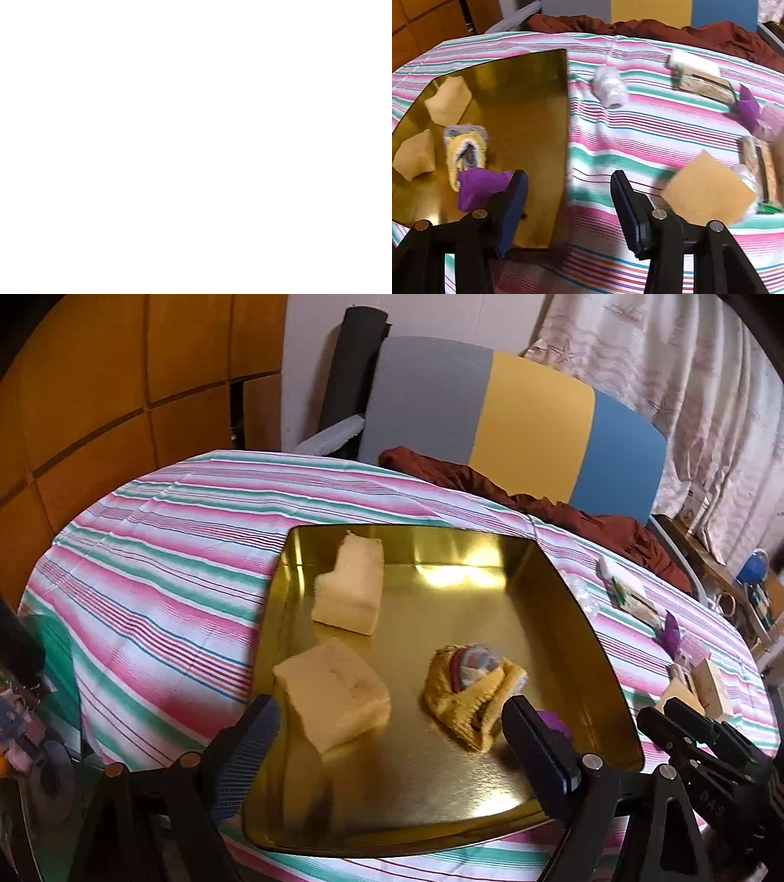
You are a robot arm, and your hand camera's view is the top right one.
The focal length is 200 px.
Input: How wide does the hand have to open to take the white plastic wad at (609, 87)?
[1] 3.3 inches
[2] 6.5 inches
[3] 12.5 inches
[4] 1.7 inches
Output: 4
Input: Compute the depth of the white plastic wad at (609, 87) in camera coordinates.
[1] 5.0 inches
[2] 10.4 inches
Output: 2
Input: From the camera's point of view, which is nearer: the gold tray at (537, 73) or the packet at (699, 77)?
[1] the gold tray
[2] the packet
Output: 2
